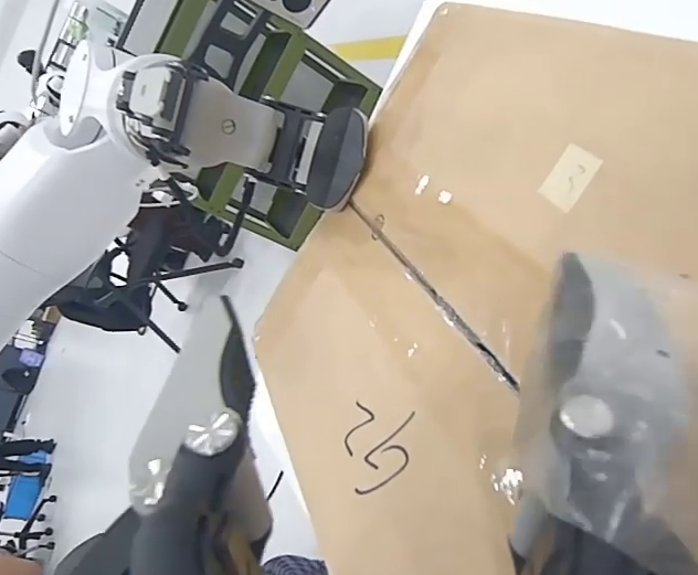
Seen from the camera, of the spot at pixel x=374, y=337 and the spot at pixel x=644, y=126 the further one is the spot at pixel x=374, y=337.
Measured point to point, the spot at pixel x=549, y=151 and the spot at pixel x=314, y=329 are 16.1 cm apart.
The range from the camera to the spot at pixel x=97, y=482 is 305.5 cm.
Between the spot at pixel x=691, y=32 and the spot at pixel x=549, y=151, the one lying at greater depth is the spot at pixel x=691, y=32.
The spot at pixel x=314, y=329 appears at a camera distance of 29.5 cm.
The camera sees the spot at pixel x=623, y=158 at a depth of 15.6 cm.
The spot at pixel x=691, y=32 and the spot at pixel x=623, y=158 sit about 26.5 cm from each other.
